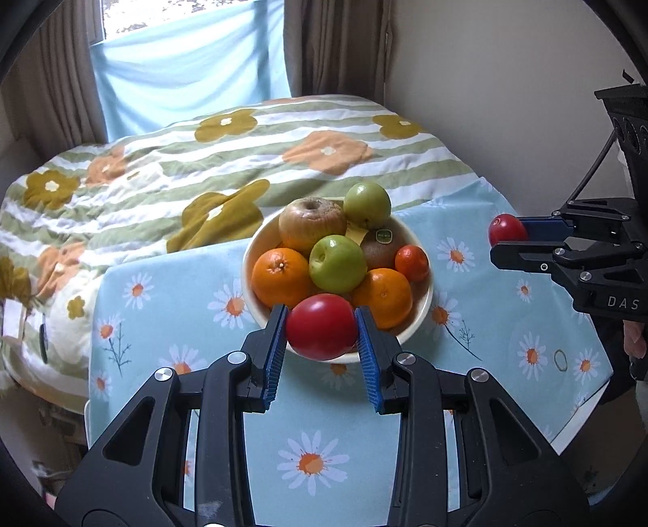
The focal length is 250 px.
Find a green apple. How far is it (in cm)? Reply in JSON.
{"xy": [336, 266], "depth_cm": 21.0}
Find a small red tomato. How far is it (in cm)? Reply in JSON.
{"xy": [505, 227], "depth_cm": 13.1}
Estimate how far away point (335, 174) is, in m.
0.689
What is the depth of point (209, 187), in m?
0.662
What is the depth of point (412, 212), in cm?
36.1
